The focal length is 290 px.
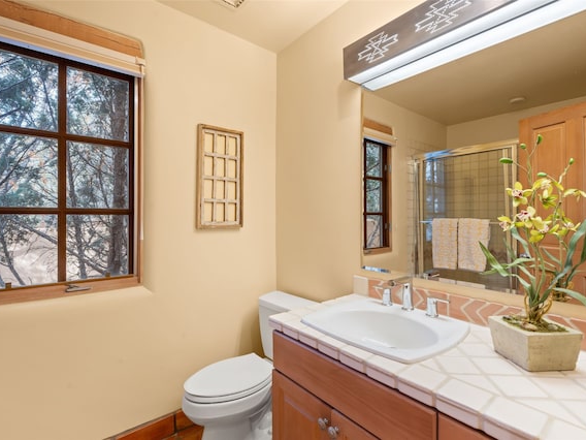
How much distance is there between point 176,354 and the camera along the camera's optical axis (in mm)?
1718

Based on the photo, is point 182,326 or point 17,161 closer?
point 17,161

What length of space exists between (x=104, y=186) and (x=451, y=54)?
5.89 feet

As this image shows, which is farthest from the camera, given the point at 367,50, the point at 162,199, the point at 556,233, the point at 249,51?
the point at 249,51

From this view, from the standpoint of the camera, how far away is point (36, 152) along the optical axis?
4.70 feet

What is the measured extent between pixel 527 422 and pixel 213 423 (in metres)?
1.25

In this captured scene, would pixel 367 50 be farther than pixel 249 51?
No

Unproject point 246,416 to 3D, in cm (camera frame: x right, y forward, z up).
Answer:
(-21, 136, -91)

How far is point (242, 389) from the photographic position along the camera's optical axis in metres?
1.36

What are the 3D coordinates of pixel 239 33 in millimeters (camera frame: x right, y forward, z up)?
(-341, 1903, 1205)

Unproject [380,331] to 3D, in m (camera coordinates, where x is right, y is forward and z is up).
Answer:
(0.37, 1.23, -0.47)

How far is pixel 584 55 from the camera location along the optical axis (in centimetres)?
89

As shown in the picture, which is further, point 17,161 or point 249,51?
point 249,51

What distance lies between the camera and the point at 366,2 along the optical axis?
148 centimetres

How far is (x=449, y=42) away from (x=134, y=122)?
1594mm

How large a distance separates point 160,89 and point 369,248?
145 cm

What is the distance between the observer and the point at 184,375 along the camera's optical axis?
1.74m

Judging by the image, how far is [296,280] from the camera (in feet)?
6.37

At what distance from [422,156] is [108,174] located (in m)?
1.61

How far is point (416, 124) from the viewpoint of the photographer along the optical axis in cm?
130

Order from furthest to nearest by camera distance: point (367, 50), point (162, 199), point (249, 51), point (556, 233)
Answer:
point (249, 51) > point (162, 199) > point (367, 50) > point (556, 233)

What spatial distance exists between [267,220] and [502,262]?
1.42m

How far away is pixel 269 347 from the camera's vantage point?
5.82 feet
